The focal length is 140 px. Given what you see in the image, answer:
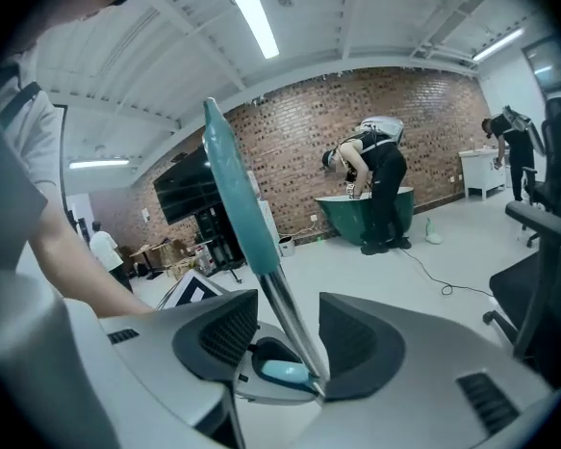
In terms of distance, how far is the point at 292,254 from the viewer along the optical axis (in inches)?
80.52

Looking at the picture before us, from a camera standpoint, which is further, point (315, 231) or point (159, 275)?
point (159, 275)

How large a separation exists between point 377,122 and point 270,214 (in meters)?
1.680

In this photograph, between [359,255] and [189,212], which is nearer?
[359,255]

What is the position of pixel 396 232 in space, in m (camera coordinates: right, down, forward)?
(1.243, 0.095, 1.296)

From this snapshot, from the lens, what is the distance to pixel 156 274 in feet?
10.310

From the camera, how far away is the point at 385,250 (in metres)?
1.310

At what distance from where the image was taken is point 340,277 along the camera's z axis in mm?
1247

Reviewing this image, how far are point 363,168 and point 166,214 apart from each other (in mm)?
2530

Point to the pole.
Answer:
(283, 310)

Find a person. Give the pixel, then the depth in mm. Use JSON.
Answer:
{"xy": [376, 188], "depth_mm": 1108}

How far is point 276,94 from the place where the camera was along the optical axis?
1742 mm

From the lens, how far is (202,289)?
123mm

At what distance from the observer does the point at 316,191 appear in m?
2.057

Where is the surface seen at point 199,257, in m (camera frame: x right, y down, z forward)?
(-1.307, 0.540, 2.169)

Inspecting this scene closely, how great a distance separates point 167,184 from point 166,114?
1469mm

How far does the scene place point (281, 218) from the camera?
2275mm

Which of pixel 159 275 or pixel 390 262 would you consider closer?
pixel 390 262

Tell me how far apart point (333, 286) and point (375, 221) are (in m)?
0.756
